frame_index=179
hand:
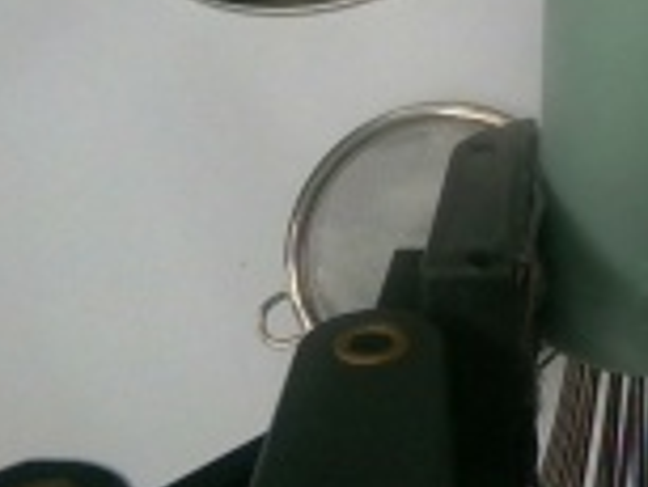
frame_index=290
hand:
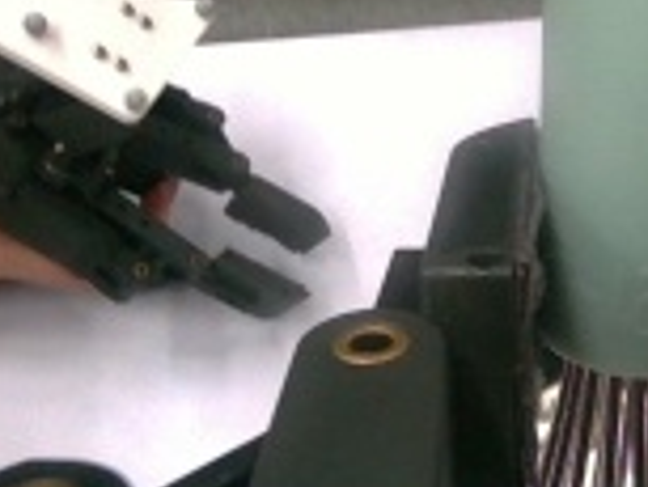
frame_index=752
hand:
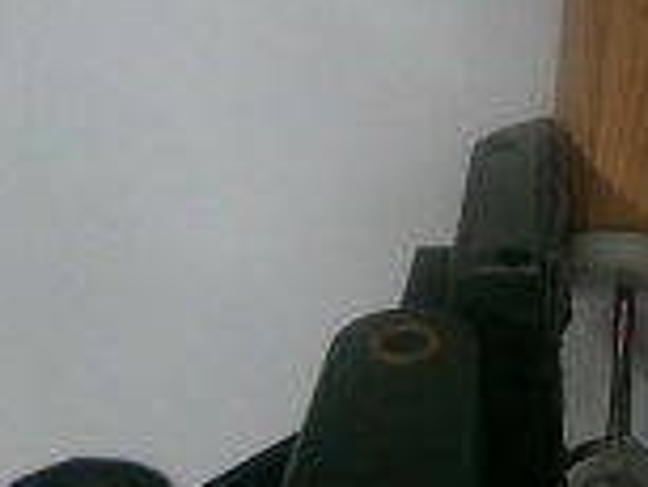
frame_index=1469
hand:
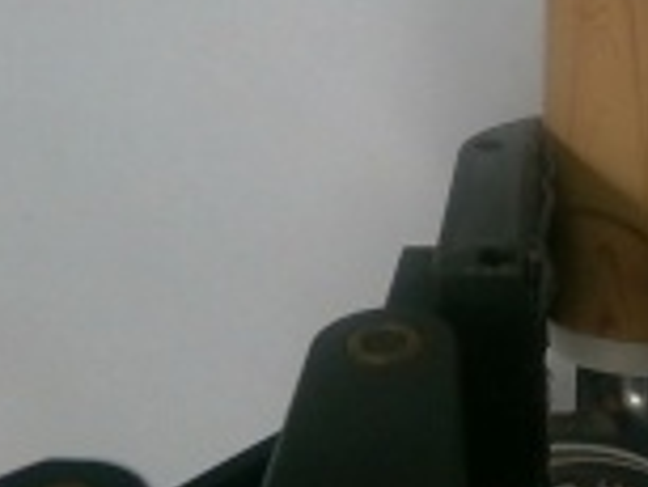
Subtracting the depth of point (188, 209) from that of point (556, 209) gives -7.2cm.
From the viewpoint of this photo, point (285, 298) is 15.9cm away.
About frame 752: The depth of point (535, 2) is 13.1cm.
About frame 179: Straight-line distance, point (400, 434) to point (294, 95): 21.2cm.
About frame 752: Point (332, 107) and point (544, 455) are 7.4cm apart.
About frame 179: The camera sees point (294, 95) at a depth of 26.8cm.
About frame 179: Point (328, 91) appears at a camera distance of 26.5cm.
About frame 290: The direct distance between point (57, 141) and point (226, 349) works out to 11.3cm.
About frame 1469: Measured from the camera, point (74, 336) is 17.4cm away.
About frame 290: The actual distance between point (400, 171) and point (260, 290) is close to 12.0cm.
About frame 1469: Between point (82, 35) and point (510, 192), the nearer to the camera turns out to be point (510, 192).
